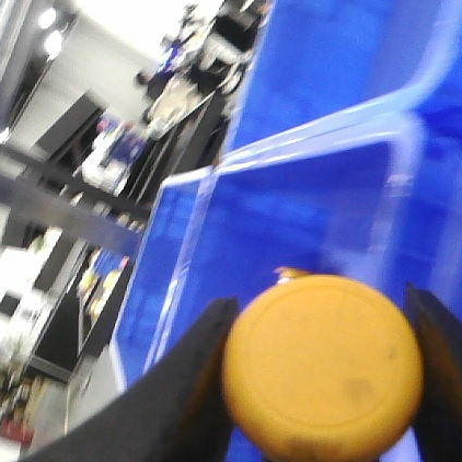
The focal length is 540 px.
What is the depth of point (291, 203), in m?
0.656
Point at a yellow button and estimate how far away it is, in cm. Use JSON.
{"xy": [322, 358], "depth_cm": 9.7}
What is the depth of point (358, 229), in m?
0.611
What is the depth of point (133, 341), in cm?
104.6
